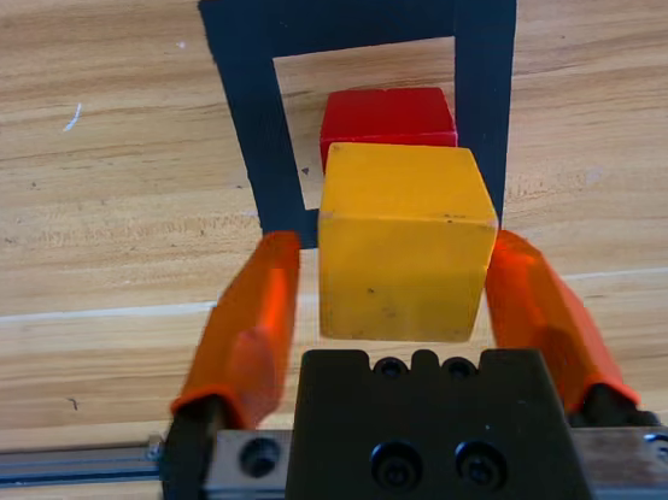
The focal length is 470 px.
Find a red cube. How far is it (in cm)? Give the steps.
Location: (386, 116)
Endpoints: (321, 130), (448, 111)
Apparent size = sqrt((448 - 321)^2 + (130 - 111)^2) = 128 px
Physical size ≈ 4.0 cm
Depth = focal length * physical size / apparent size = 470 * 4.0 / 128 = 14.7 cm
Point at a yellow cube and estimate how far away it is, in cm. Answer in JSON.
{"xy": [402, 248], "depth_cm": 10.8}
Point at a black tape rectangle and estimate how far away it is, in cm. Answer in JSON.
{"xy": [361, 12], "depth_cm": 15.4}
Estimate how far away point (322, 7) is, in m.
0.153
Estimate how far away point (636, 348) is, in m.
0.243
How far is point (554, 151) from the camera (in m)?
0.181
